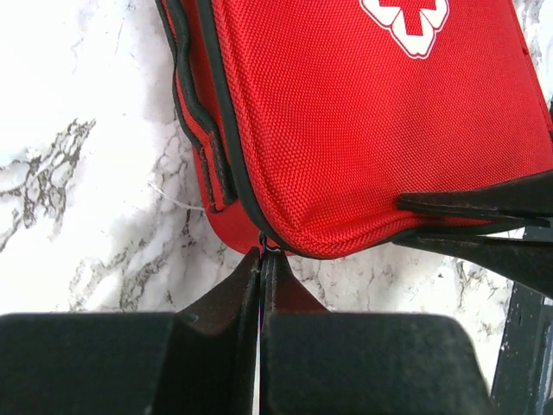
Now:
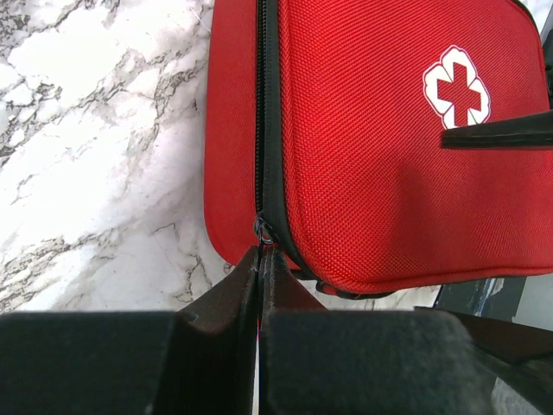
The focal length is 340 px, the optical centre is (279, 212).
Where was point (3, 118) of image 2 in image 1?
out of view
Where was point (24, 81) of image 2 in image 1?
out of view
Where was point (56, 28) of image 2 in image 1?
out of view
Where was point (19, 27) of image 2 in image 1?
out of view
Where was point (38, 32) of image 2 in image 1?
out of view
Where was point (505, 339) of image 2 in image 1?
moved
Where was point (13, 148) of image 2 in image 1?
out of view
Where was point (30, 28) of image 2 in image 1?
out of view
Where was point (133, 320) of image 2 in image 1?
on the gripper
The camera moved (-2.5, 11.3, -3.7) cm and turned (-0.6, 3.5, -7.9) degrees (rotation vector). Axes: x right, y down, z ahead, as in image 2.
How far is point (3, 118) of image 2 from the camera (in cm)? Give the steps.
Match in image 1: out of view, so can't triangulate
Depth by eye: about 18.4 cm
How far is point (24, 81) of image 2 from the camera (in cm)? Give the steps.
Match in image 1: out of view, so can't triangulate
Depth by eye: about 18.9 cm
